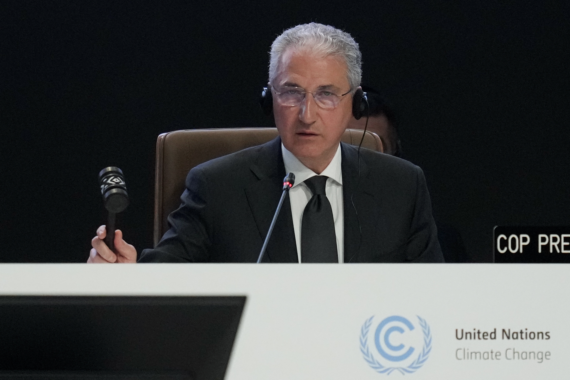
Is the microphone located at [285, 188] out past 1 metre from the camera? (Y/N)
Y
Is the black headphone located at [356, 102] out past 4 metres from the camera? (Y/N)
N
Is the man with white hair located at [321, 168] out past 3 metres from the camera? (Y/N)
N
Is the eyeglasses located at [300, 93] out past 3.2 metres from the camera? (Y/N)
N
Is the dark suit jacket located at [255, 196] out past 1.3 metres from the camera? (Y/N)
Y
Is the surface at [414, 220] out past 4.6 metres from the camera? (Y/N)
N
